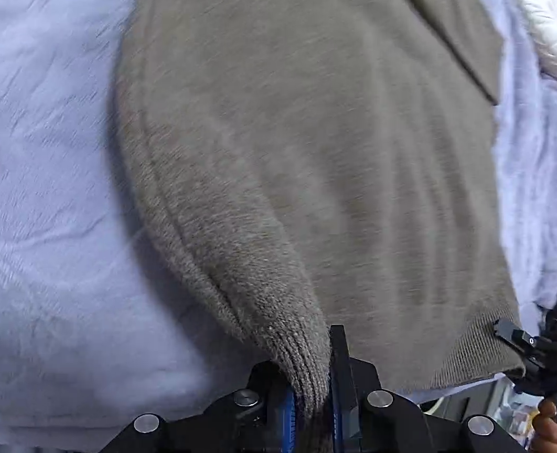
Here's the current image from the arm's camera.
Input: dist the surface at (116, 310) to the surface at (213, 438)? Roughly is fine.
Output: Roughly 0.07 metres.
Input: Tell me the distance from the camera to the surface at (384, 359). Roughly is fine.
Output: Roughly 0.16 metres.
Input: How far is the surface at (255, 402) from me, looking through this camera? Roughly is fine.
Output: Roughly 0.07 metres.
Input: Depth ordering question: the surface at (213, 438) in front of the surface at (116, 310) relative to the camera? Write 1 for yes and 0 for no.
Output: 1
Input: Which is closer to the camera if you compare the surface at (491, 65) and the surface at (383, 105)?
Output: The surface at (383, 105).
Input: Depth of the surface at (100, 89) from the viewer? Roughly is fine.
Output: Roughly 0.10 metres.
